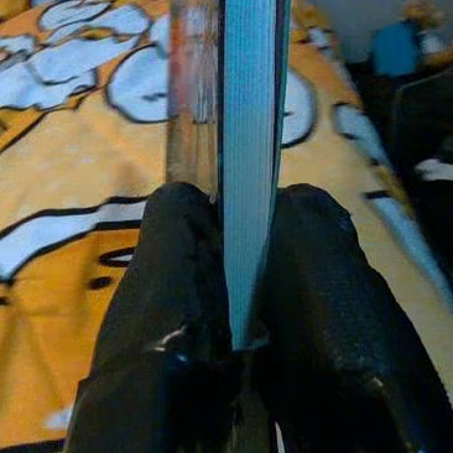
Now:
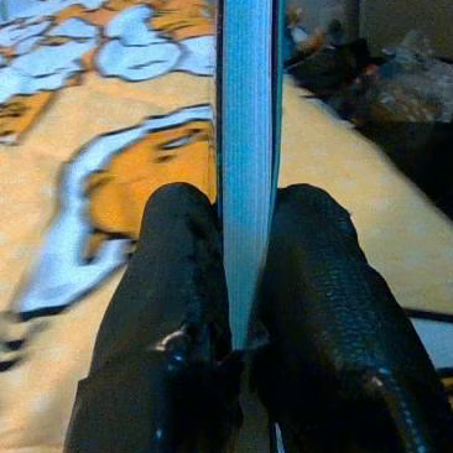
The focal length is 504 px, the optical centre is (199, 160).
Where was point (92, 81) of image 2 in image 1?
[91, 107]
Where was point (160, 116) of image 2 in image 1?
[130, 198]
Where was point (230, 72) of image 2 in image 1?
moved
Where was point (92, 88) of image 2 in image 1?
[83, 119]
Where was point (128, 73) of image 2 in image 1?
[133, 106]
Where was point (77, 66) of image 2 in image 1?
[90, 78]
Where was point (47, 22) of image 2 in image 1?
[106, 5]
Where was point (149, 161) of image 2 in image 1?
[72, 284]
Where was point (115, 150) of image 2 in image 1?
[43, 246]
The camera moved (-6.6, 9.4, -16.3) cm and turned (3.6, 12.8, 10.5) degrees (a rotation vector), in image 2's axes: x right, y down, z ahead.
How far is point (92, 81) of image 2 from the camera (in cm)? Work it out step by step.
In image 1: (91, 107)
Lens distortion: small
With the camera's turn undone = (91, 107) rotated by (-3.6, -12.8, -10.5) degrees = (-39, 169)
Shift in x = -39 - 92 = -131 px
Pixels from centre = -39 - 199 = -238 px
Depth = (focal length * move right - pixels from centre * move ahead) / shift = (504 * (-6.6) - (-238) * (-16.3)) / (-131) = (-3326.4 - 3879.4) / (-131) = -7205.8 / (-131) = 55.0 cm
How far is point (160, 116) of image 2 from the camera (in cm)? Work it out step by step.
In image 1: (130, 198)
Lens distortion: small
With the camera's turn undone = (130, 198) rotated by (-3.6, -12.8, -10.5) degrees = (21, 257)
Shift in y = 257 - 116 = 141 px
Pixels from centre = 257 - 160 = 97 px
Depth = (focal length * move down - pixels from centre * move ahead) / shift = (504 * 9.4 - 97 * (-16.3)) / 141 = (4737.6 - (-1581.1)) / 141 = 6318.7 / 141 = 44.8 cm
